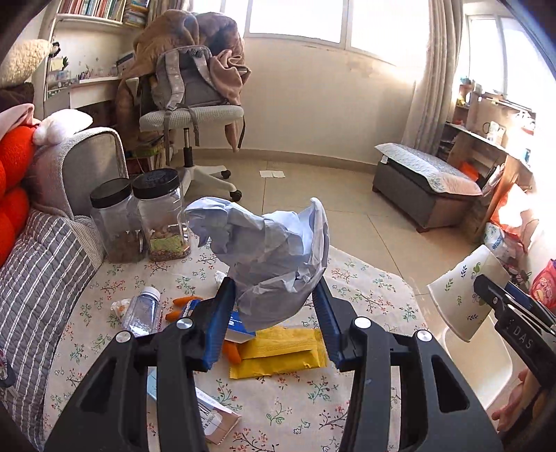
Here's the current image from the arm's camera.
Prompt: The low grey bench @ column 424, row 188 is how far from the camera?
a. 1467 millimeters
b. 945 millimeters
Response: b

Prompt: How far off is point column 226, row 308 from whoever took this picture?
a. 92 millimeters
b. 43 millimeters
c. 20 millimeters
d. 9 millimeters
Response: a

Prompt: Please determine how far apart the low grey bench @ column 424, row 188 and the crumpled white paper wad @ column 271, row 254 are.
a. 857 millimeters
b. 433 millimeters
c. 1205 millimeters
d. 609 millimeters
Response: c

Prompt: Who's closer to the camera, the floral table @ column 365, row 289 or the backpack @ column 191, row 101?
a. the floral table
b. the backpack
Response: a

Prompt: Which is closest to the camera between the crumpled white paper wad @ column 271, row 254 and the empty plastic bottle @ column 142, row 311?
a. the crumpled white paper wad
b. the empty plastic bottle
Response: a

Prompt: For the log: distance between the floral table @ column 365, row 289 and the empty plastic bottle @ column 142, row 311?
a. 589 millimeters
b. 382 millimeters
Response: b

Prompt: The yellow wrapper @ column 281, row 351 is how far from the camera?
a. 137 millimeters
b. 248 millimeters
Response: b

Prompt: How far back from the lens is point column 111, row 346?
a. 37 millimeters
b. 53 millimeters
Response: b

